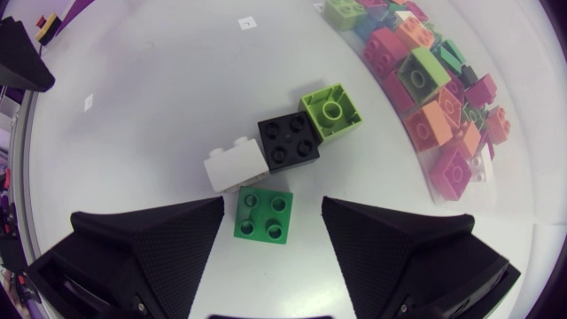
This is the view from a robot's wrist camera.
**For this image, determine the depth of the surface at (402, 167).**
roughly 13.8 cm

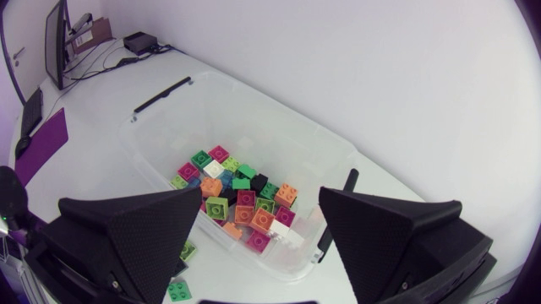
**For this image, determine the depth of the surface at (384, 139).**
roughly 42.4 cm

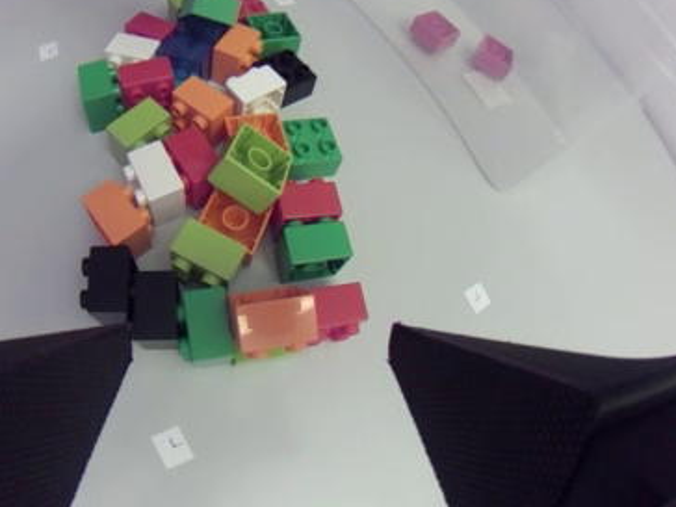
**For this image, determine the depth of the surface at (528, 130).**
roughly 24.2 cm

